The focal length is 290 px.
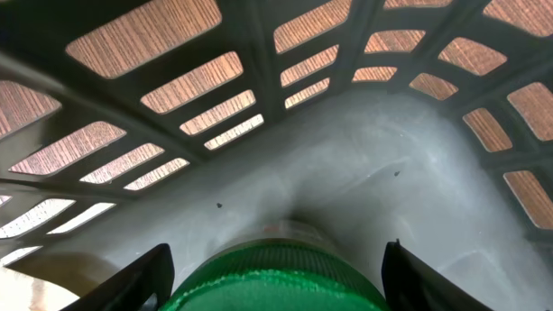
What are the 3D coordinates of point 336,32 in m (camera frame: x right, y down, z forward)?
(0.017, -0.035, 0.083)

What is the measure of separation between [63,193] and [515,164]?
0.159 meters

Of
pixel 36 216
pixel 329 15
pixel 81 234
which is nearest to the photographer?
pixel 329 15

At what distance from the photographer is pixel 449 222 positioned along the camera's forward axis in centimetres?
13.4

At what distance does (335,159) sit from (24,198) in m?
0.115

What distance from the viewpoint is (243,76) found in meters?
0.082

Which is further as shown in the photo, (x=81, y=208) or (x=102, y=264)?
(x=102, y=264)

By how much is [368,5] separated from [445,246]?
0.372 ft

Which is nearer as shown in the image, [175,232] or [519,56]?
[519,56]

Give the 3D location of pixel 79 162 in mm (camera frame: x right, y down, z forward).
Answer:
(-55, 2, 82)

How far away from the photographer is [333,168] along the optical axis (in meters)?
0.139

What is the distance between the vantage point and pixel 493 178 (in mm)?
122

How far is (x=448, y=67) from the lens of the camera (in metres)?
0.103

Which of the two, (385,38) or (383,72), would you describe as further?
(383,72)

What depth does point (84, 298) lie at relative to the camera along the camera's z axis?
62mm

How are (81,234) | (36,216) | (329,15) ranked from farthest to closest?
(81,234), (36,216), (329,15)

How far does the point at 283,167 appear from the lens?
0.459 feet

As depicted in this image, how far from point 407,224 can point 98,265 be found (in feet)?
0.484

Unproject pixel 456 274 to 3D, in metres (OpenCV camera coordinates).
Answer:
(0.082, 0.055, 0.132)

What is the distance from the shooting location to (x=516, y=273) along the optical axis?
0.415ft

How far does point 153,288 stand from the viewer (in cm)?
8.1

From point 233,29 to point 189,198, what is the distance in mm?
96

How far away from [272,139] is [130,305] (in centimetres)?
8.7
